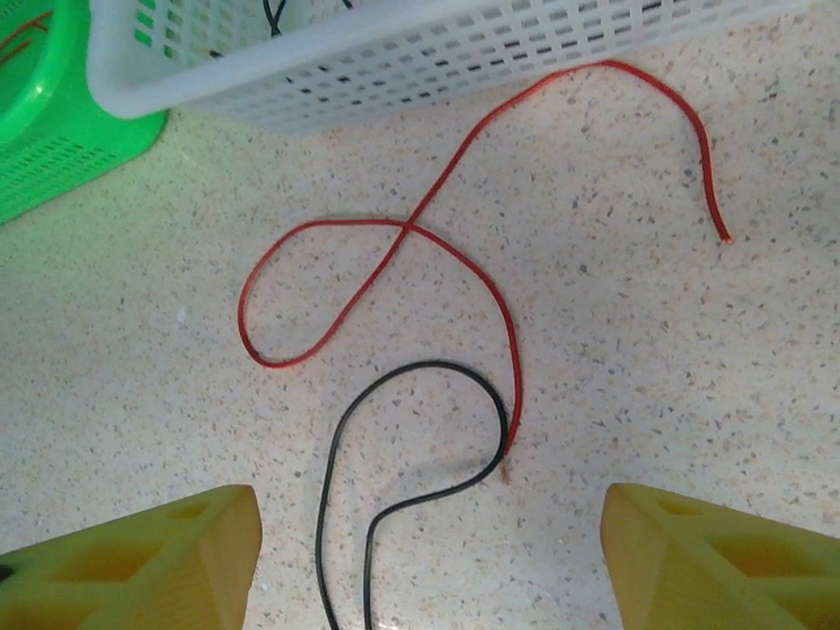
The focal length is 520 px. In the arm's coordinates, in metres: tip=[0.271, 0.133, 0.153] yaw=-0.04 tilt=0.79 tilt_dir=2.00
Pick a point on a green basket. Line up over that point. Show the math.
Green basket: at (59, 141)
Going straight down, the gripper lands at: (567, 468)
Error right in the image ≈ -0.291 m
Error up in the image ≈ 0.201 m
Image right, in the arm's axes = (cos(yaw), sin(yaw)) = (cos(-0.04), sin(-0.04)) = (0.999, -0.040)
Image up, in the arm's axes = (-sin(yaw), cos(yaw)) = (0.040, 0.999)
Move = error right × image right + error up × image up = -0.291 × (0.999, -0.040) + 0.201 × (0.040, 0.999) = (-0.283, 0.212) m
New position = tip + move = (0.271, 0.133) + (-0.283, 0.212) = (-0.012, 0.345) m
Length of the move = √((-0.283)² + 0.212²) = 0.354 m
Lined up to begin with (within 0.02 m)? 0.354 ≥ 0.02, so no
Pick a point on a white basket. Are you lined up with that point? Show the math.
White basket: at (339, 66)
Going straight down, the gripper lands at: (567, 468)
Error right in the image ≈ -0.066 m
Error up in the image ≈ 0.163 m
Image right, in the arm's axes = (cos(yaw), sin(yaw)) = (cos(-0.04), sin(-0.04)) = (0.999, -0.040)
Image up, in the arm's axes = (-sin(yaw), cos(yaw)) = (0.040, 0.999)
Move = error right × image right + error up × image up = -0.066 × (0.999, -0.040) + 0.163 × (0.040, 0.999) = (-0.059, 0.165) m
New position = tip + move = (0.271, 0.133) + (-0.059, 0.165) = (0.212, 0.298) m
Length of the move = √((-0.059)² + 0.165²) = 0.175 m
Lined up (within 0.02 m)? 0.175 ≥ 0.02, so no
